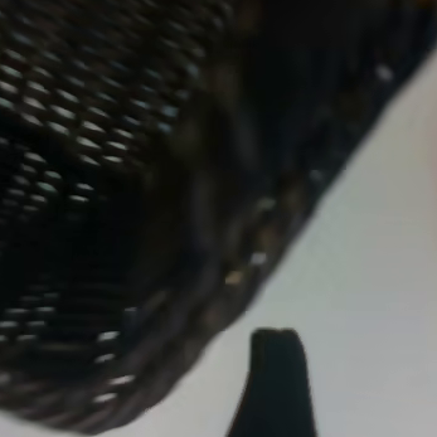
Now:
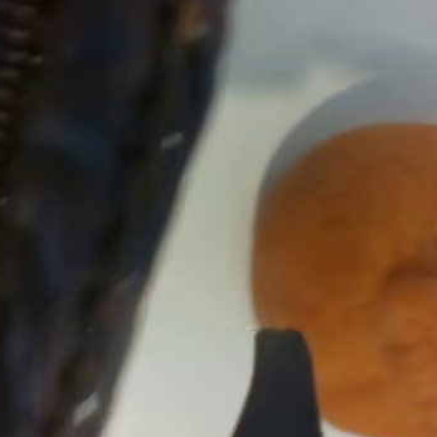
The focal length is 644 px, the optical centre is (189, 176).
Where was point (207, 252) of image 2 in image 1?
[388, 139]
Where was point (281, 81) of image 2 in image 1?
out of view
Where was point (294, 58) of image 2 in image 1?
out of view
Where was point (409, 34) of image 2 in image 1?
out of view
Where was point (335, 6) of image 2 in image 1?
out of view
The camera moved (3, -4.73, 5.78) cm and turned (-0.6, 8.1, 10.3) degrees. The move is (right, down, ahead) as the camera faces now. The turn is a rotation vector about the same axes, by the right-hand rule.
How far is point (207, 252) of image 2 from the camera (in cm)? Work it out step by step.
Same point in image 1: (388, 139)
Lens distortion: small
With the camera's turn undone = (388, 139) rotated by (0.6, -8.1, -10.3) degrees = (282, 108)
Shift in y = 108 - 252 = -144 px
Pixels from centre = 108 - 176 = -68 px
Depth = (focal length * move down - pixels from centre * move ahead) / shift = (644 * (-4.73) - (-68) * 5.78) / (-144) = (-3046.12 - (-393.04)) / (-144) = -2653.08 / (-144) = 18.4 cm
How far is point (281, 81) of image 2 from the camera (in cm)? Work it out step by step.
Same point in image 1: out of view, so can't triangulate
Depth ≈ 17.9 cm
